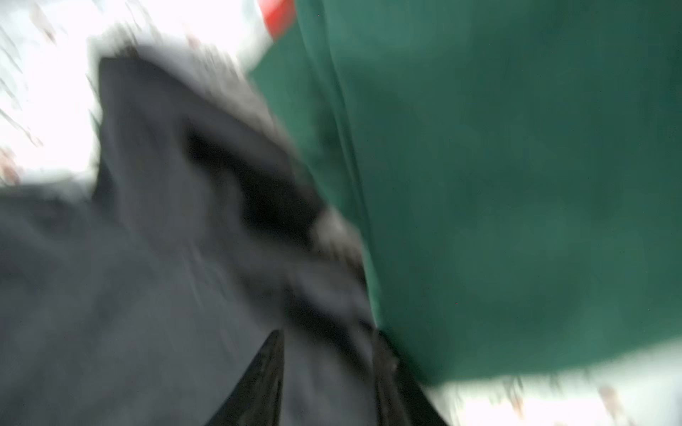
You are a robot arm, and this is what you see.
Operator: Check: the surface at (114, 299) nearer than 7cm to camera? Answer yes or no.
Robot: no
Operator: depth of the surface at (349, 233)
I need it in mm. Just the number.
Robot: 158
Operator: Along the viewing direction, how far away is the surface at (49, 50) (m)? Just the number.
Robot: 0.166
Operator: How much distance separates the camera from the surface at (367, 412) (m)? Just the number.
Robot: 0.150
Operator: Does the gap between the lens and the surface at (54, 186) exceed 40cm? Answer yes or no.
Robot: no
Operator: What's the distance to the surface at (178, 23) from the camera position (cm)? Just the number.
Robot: 16.2
